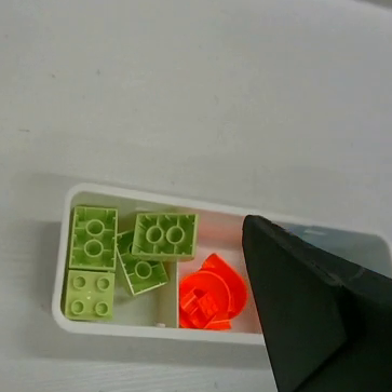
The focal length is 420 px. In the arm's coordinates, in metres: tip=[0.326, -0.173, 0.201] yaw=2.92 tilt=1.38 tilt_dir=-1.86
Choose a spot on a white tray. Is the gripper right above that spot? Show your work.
White tray: at (65, 238)
Spot straight below the gripper: (59, 302)
Offset right in the image ≈ -0.001 m
Offset up in the image ≈ 0.038 m
Image right, in the arm's axes = (cos(yaw), sin(yaw)) = (cos(2.92), sin(2.92)) = (-0.976, 0.220)
Image up, in the arm's axes = (-sin(yaw), cos(yaw)) = (-0.220, -0.976)
Move = offset right · image right + offset up · image up = -0.001 · (-0.976, 0.220) + 0.038 · (-0.220, -0.976) = (-0.007, -0.037) m
Target = tip + move = (0.326, -0.173) + (-0.007, -0.037) = (0.319, -0.210) m
Length of the move = √((-0.007)² + (-0.037)²) = 0.038 m
Lined up (within 0.02 m)? 0.038 ≥ 0.02, so no
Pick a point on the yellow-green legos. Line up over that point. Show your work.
Yellow-green legos: at (122, 243)
Spot straight below the gripper: (59, 302)
Offset right in the image ≈ 0.048 m
Offset up in the image ≈ 0.051 m
Image right, in the arm's axes = (cos(yaw), sin(yaw)) = (cos(2.92), sin(2.92)) = (-0.976, 0.220)
Image up, in the arm's axes = (-sin(yaw), cos(yaw)) = (-0.220, -0.976)
Move = offset right · image right + offset up · image up = 0.048 · (-0.976, 0.220) + 0.051 · (-0.220, -0.976) = (-0.058, -0.039) m
Target = tip + move = (0.326, -0.173) + (-0.058, -0.039) = (0.268, -0.212) m
Length of the move = √((-0.058)² + (-0.039)²) = 0.070 m
Lined up already (within 0.02 m)? 0.070 ≥ 0.02, so no
